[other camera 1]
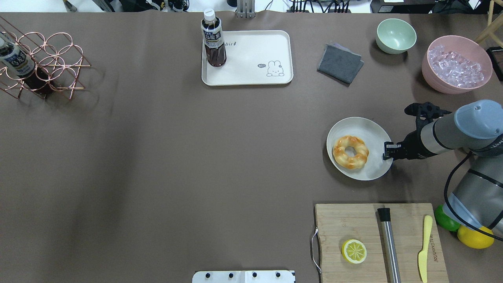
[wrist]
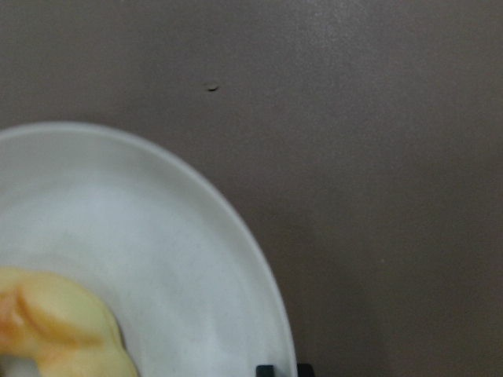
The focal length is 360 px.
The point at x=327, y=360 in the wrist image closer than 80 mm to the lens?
No

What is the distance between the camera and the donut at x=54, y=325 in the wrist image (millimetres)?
150 mm

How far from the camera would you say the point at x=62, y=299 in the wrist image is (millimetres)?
155 mm

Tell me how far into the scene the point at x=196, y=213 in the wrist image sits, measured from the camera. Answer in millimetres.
161 mm

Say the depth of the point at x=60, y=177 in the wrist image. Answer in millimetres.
168 mm

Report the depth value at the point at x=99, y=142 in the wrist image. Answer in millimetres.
166 mm

